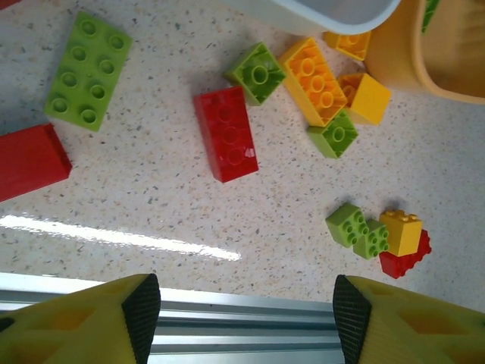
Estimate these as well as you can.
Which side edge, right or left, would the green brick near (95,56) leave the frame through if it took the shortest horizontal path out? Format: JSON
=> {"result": "left"}
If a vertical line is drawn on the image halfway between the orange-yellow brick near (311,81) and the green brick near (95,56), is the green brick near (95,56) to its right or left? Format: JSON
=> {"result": "left"}
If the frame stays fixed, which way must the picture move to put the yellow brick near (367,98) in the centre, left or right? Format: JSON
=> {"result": "left"}
